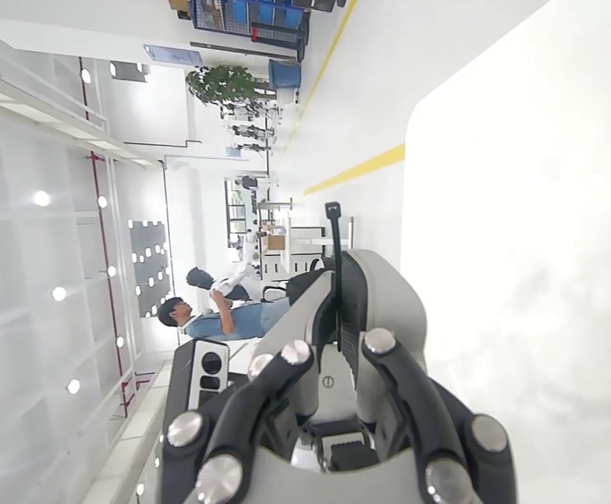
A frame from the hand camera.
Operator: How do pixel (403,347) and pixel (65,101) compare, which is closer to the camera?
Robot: pixel (403,347)
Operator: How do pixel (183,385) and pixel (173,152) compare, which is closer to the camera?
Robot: pixel (183,385)
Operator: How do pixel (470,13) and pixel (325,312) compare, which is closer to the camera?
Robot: pixel (325,312)
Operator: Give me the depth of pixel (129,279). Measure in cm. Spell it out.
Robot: six hundred thirty-nine centimetres
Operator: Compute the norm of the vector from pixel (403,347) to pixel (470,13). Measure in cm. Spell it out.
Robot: one hundred seventy-six centimetres
